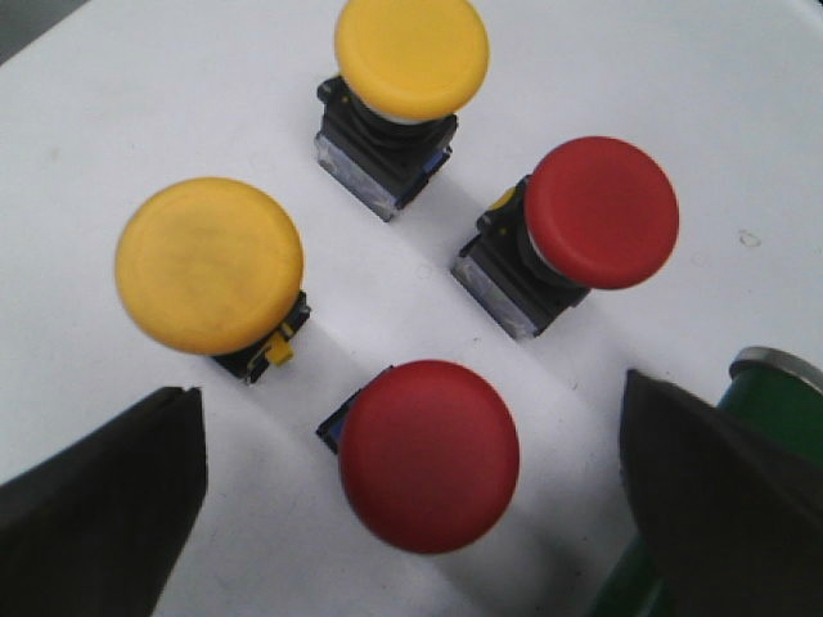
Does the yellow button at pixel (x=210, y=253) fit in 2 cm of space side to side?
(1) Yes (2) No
2

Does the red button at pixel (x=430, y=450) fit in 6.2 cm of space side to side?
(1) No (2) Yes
2

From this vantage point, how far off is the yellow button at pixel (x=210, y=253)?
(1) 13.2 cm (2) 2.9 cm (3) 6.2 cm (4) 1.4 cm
1

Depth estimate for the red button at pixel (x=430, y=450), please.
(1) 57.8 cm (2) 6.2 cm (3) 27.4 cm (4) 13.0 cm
4

